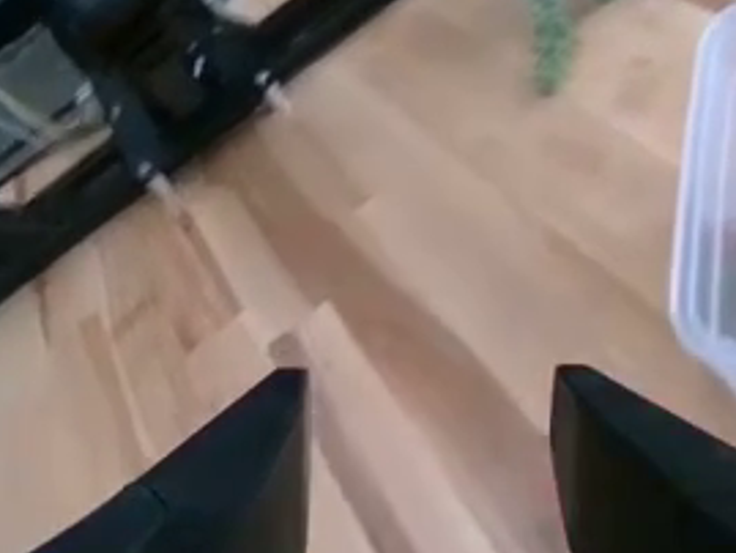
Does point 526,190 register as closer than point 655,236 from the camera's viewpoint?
No

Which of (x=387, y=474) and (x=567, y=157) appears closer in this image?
(x=387, y=474)

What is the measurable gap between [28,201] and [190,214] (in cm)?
14.6

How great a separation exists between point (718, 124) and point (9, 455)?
0.445 metres

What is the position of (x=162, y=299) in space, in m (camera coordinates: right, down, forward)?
(-0.133, 0.015, 0.575)

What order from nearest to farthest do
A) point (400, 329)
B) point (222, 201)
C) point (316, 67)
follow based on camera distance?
point (400, 329), point (222, 201), point (316, 67)

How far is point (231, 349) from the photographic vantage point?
1.686 ft

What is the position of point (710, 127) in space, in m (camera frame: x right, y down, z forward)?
(0.130, -0.057, 0.338)

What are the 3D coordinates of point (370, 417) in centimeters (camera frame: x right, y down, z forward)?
(0.1, 6.8, 43.4)

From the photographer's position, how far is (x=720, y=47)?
0.354 m

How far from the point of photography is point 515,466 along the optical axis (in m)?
0.382

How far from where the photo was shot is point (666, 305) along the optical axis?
39.4 centimetres

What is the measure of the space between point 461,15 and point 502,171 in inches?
6.77

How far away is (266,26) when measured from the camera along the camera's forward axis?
27.55 inches

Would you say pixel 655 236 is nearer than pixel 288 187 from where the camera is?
Yes

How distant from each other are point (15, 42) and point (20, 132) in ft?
5.591

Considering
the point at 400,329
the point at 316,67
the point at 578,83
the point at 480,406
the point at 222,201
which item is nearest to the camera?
the point at 480,406

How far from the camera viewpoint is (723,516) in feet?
0.225

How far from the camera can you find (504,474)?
381mm

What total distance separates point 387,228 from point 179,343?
0.473 ft

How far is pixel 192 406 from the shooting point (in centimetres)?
49.9

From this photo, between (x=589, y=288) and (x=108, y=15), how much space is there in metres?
0.370

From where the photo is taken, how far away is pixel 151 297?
1.911 ft
